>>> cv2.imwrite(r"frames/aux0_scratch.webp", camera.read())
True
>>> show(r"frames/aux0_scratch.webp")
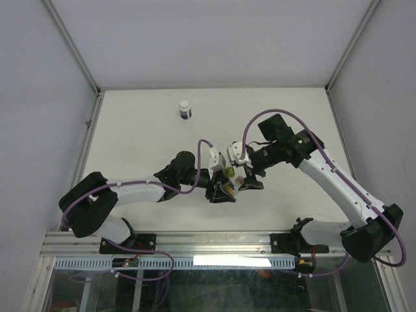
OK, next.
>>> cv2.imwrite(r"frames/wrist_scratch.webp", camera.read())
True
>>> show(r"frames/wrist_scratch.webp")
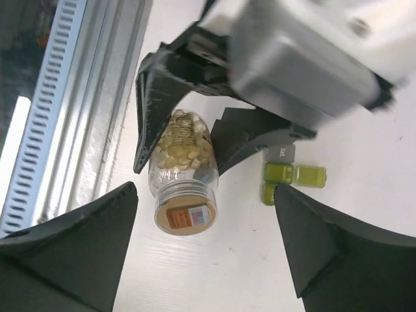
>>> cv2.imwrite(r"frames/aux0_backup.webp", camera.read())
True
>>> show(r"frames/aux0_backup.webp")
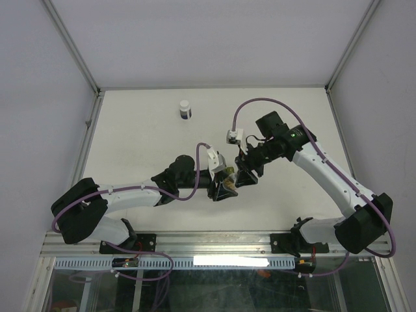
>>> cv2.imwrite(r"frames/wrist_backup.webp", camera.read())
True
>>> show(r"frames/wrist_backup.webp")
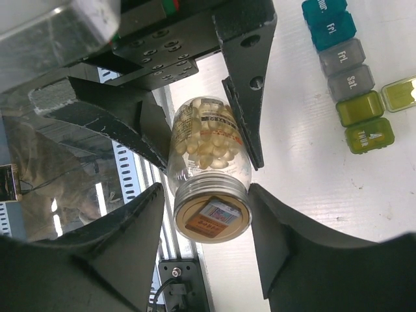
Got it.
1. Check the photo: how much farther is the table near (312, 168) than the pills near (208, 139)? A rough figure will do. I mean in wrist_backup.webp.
6 inches
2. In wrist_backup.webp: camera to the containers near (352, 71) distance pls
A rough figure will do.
10 inches
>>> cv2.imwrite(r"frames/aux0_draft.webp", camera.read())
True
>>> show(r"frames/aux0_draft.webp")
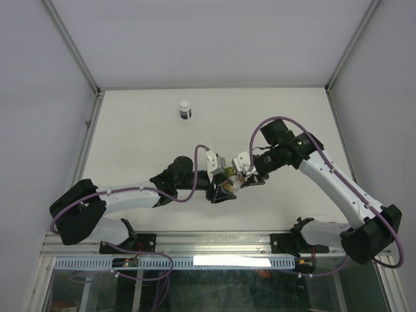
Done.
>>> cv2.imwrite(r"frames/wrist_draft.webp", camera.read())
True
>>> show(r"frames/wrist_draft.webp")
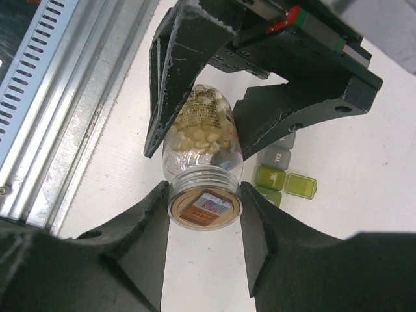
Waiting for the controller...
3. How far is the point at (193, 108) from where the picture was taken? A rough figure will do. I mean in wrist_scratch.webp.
14 inches
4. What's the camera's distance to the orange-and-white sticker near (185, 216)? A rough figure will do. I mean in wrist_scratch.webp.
6 inches
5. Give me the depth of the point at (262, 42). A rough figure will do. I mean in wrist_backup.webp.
4 inches
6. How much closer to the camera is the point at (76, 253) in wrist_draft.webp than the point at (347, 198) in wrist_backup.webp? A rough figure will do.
10 inches
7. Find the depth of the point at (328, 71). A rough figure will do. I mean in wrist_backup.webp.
11 inches
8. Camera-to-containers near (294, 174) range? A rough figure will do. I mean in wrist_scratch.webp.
14 inches
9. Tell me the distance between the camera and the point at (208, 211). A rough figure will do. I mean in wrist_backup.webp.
5 inches
